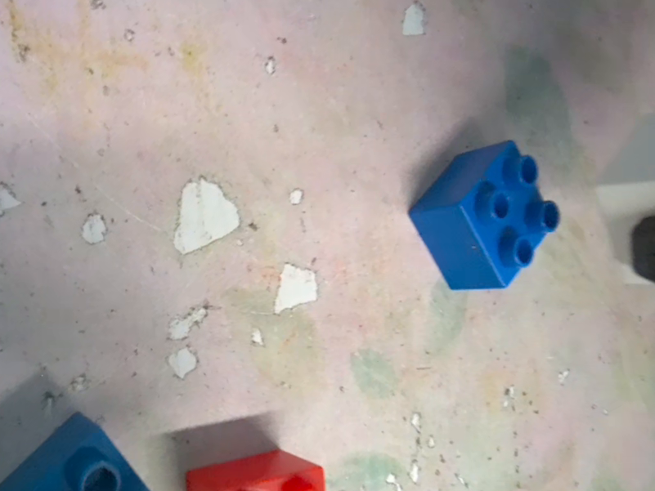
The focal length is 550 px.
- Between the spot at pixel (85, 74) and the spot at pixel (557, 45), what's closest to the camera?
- The spot at pixel (85, 74).
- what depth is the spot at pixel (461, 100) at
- 21.2 cm.
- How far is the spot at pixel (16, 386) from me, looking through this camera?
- 11.1 cm.
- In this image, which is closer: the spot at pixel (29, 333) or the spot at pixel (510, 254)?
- The spot at pixel (29, 333).
